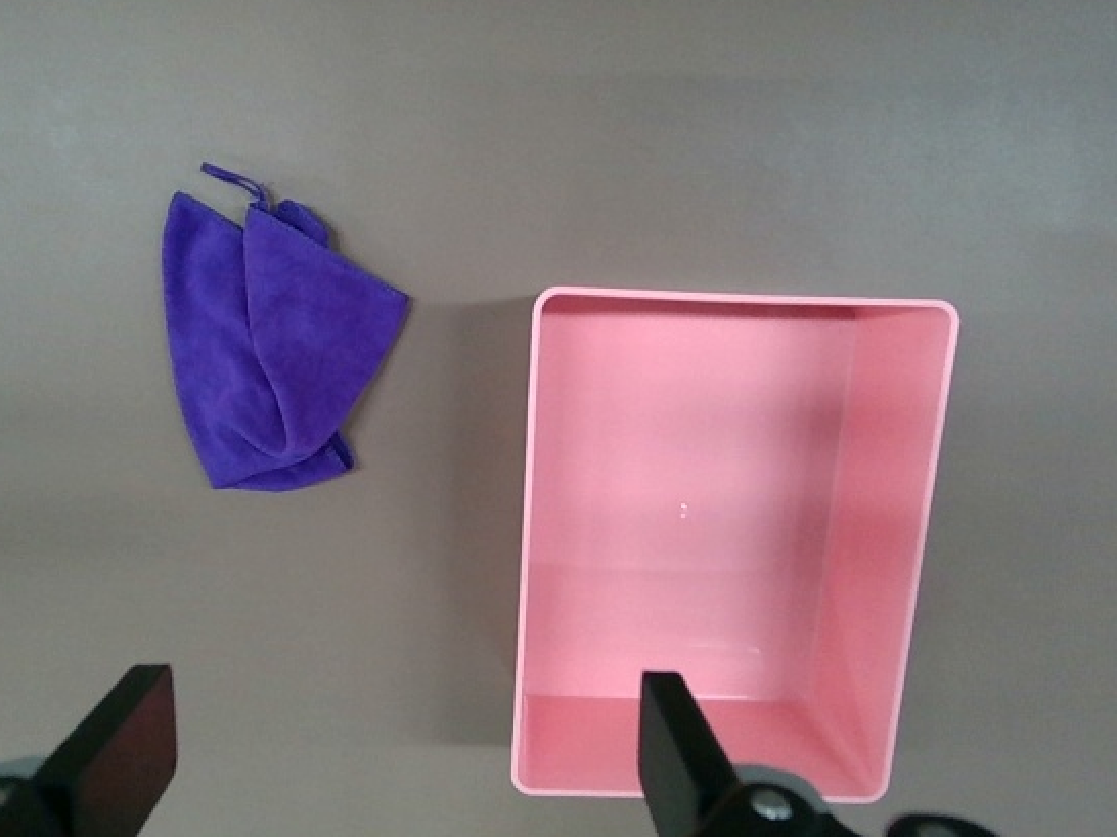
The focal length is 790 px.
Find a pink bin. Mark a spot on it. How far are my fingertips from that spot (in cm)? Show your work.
Where the fingertips would meet: pixel (415, 686), depth ≈ 16.4 cm
Pink bin: pixel (733, 451), depth ≈ 55.9 cm
Forward = object depth − fingertip depth = 55.9 − 16.4 = 39.5 cm
Right of the fingertips ≈ 19.9 cm
Down from the fingertips ≈ -2.2 cm
Total distance = √(forward² + right² + down²) = √(39.5² + 19.9² + (-2.2)²) = 44.3 cm
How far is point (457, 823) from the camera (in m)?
0.62
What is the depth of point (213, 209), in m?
0.53
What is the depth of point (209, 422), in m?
0.54
